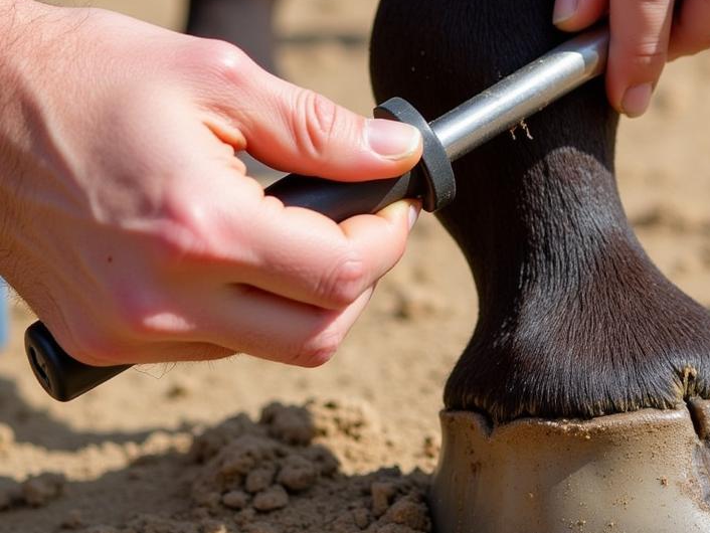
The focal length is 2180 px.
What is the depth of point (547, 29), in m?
0.801
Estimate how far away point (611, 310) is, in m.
0.782
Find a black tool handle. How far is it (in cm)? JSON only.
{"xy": [291, 193], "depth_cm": 69.4}
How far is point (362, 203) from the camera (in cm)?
70.3
